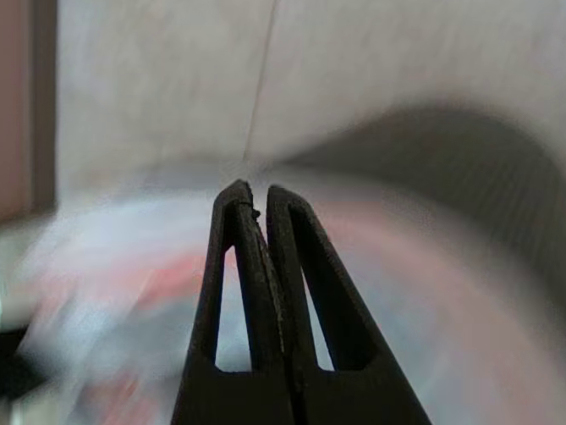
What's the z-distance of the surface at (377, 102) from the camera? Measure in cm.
It's 43.8 centimetres away.
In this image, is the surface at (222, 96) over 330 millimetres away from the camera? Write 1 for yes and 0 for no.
1
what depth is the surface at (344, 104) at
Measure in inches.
About 17.9 inches.
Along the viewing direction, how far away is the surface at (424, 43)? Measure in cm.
That's 40.6 centimetres.
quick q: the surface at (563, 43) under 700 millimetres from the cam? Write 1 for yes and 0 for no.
1
